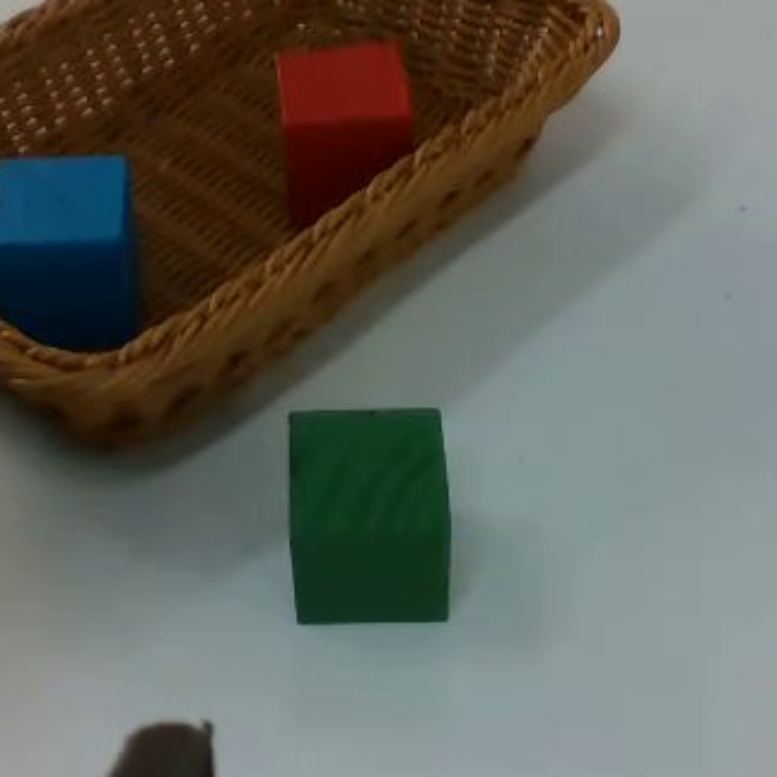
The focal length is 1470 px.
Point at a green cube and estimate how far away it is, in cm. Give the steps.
Position in the image: (365, 469)
Opposite edges: (370, 411), (370, 621)
Apparent span = 621 - 411 = 210 px
True span: about 6.6 cm
Depth = focal length * true span / apparent span = 1470 * 6.6 / 210 = 46.2 cm
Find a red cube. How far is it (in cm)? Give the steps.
Position in the image: (343, 95)
Opposite edges: (285, 139), (410, 129)
Apparent span = sqrt((410 - 285)^2 + (139 - 129)^2) = 125 px
True span: about 4.7 cm
Depth = focal length * true span / apparent span = 1470 * 4.7 / 125 = 55.3 cm
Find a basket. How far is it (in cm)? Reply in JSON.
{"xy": [145, 61], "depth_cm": 64.2}
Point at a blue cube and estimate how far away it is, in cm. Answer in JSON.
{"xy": [61, 240], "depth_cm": 50.9}
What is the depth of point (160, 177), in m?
0.616
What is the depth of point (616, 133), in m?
0.631
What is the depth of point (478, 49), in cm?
63.1
